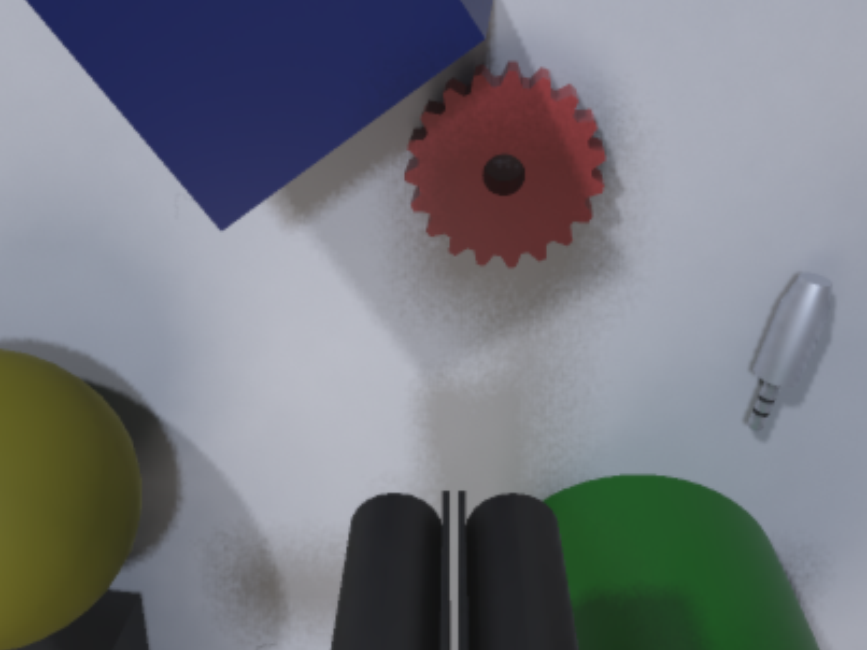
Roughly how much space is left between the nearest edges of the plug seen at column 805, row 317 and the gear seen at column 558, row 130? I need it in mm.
45 millimeters
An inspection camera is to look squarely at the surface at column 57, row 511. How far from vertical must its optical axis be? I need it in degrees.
63 deg
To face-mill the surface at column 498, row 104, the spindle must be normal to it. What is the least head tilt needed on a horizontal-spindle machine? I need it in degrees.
90 deg
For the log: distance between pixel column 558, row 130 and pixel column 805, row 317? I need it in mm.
64 millimeters
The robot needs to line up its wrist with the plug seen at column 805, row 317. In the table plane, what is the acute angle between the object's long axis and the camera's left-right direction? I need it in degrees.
81 deg
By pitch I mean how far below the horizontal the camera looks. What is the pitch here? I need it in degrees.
63 deg
